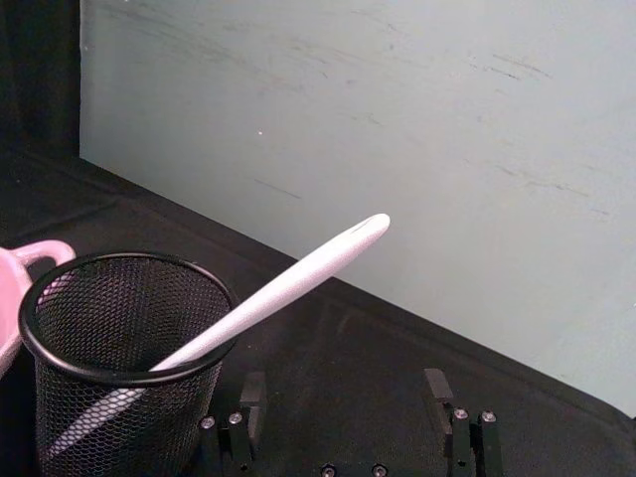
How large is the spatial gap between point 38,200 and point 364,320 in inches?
13.91

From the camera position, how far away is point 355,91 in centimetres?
66.1

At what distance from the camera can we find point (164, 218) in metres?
0.43

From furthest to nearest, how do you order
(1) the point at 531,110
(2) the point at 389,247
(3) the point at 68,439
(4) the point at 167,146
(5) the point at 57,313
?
(4) the point at 167,146, (2) the point at 389,247, (1) the point at 531,110, (5) the point at 57,313, (3) the point at 68,439

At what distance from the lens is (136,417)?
0.541 feet

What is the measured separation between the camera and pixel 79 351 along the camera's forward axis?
21.2cm

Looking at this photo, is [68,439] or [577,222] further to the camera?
[577,222]

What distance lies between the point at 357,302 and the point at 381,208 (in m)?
0.34

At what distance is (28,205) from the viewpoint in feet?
1.26

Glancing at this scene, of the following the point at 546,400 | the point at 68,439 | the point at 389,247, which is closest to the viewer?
the point at 68,439

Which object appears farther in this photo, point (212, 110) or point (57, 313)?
point (212, 110)

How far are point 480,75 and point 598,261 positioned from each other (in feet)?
1.19

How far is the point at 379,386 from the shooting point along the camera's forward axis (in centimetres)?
32.7

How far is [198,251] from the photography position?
0.40 metres

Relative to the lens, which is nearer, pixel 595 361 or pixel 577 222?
pixel 577 222

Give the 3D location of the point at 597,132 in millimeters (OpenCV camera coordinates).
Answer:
(418, -159, 578)

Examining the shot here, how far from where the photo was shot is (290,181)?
0.76 metres

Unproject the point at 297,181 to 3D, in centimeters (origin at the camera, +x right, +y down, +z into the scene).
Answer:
(-3.8, -11.1, 75.2)

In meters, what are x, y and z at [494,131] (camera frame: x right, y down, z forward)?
(0.281, -0.171, 0.619)

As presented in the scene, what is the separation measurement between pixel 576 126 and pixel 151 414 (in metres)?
0.67

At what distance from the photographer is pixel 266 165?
0.76 meters

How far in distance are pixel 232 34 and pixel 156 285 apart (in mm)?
612

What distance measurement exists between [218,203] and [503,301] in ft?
1.94
